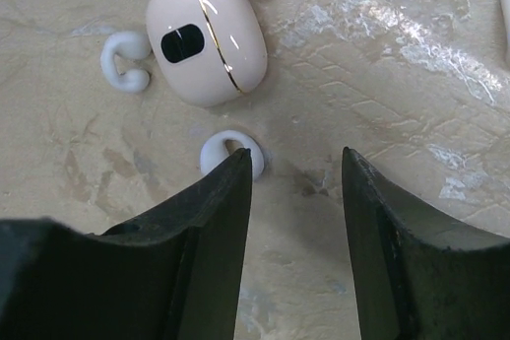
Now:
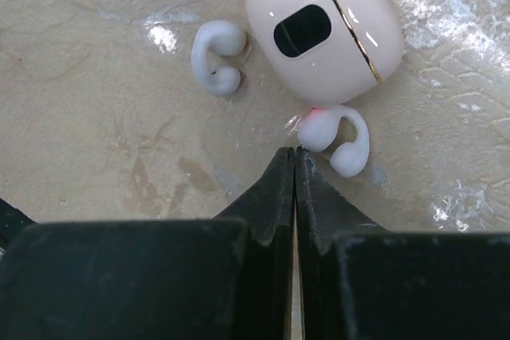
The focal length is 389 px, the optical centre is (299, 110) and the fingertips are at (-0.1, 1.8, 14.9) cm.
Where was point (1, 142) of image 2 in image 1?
out of view
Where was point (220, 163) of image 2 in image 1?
[138, 151]
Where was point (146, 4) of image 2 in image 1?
[71, 20]
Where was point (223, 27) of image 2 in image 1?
[126, 36]
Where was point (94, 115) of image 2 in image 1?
[31, 116]
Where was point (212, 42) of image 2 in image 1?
[117, 50]
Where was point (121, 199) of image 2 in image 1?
[57, 188]
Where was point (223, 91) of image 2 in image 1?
[132, 89]
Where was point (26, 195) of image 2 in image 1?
out of view
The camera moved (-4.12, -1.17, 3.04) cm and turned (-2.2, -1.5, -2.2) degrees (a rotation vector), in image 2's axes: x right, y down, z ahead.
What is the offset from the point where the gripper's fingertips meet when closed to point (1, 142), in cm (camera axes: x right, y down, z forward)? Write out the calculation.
In image 1: out of view, so can't triangulate
Depth by eye ≈ 17.7 cm
Right of the camera ≈ -13.8 cm
Down from the camera ≈ 1.5 cm
From the fingertips = (right, down, depth) - fingertips = (-13.8, 1.5, 17.7) - (-0.1, 1.8, 14.9) = (-13.7, -0.3, 2.8) cm
Would the fingertips close on that exact spot? no
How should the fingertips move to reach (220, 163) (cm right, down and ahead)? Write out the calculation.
In image 1: (138, 151)
Lens distortion: small
Without the rotation = (138, 151) rotated by (2.2, 1.5, 2.2) degrees = (149, 130)
Parallax in x = 149 - 220 = -71 px
Pixels from centre = 149 - 299 = -150 px
Depth = (focal length × move right - pixels from centre × move ahead) / parallax = (389 × (-4.12) - (-150) × 3.04) / (-71) = (-1602.68 - (-456)) / (-71) = -1146.68 / (-71) = 16.2 cm
Right of the camera = (x - centre x) × depth / focal length = (220 - 299) × 16.2 / 389 = -3.3 cm
Down from the camera = (y - centre y) × depth / focal length = (163 - 110) × 16.2 / 389 = 2.2 cm
From the fingertips = (right, down, depth) - fingertips = (-3.3, 2.2, 16.2) - (-0.1, 1.8, 14.9) = (-3.2, 0.4, 1.3) cm
Would the fingertips close on that exact spot? maybe
